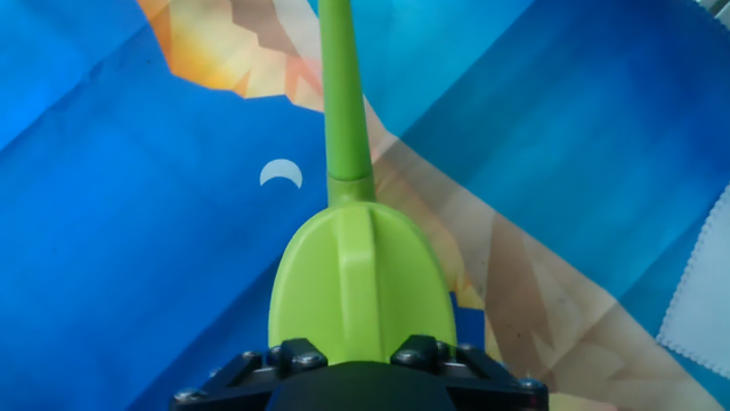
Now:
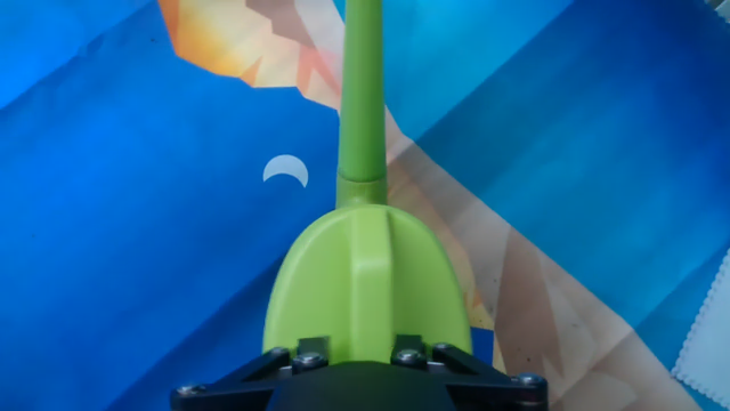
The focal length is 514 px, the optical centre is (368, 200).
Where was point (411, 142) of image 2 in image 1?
[396, 138]
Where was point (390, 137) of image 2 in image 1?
[374, 135]
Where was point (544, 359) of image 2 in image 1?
[534, 334]
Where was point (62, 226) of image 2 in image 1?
[79, 239]
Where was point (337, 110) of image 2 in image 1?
[323, 113]
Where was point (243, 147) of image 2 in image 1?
[239, 155]
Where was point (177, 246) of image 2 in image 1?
[185, 250]
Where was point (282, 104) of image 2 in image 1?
[272, 112]
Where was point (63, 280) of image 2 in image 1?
[84, 288]
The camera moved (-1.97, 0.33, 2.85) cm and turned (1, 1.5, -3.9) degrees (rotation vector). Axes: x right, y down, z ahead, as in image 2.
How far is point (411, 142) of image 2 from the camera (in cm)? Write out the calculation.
Match in image 1: (396, 138)
Lens distortion: small
Corrected for the turn = (396, 138) rotated by (-1, -1.5, 3.9) degrees = (386, 149)
Disparity in x = 386 - 411 = -25 px
Pixels from centre = 386 - 368 = 18 px
Depth = (focal length * move right - pixels from centre * move ahead) / disparity = (514 * (-1.97) - 18 * 2.85) / (-25) = (-1012.58 - 51.3) / (-25) = -1063.88 / (-25) = 42.6 cm
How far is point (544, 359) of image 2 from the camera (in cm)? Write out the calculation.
Match in image 1: (534, 334)
Lens distortion: small
Corrected for the turn = (534, 334) rotated by (-1, -1.5, 3.9) degrees = (510, 353)
Disparity in x = 510 - 544 = -34 px
Pixels from centre = 510 - 368 = 142 px
Depth = (focal length * move right - pixels from centre * move ahead) / disparity = (514 * (-1.97) - 142 * 2.85) / (-34) = (-1012.58 - 404.7) / (-34) = -1417.28 / (-34) = 41.7 cm
